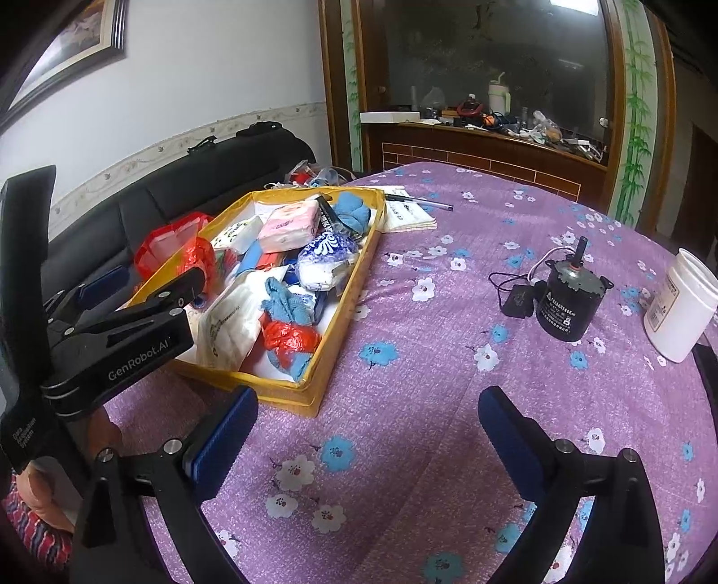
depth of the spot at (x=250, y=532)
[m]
The spot at (x=250, y=532) lies at roughly 0.112 m from the camera.
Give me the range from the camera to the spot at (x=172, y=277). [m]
Relative to the camera, the spot at (x=172, y=277) sits at a depth of 0.271 m.
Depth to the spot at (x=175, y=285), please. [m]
The spot at (x=175, y=285) lies at roughly 0.134 m from the camera.
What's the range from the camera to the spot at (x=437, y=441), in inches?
Seen from the camera, the spot at (x=437, y=441) lies at a depth of 6.1 in.
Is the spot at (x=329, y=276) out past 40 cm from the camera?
No
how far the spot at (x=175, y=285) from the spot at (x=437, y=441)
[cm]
The 3D distance between the spot at (x=175, y=285) and the spot at (x=437, y=441) comes to 18.6 cm.
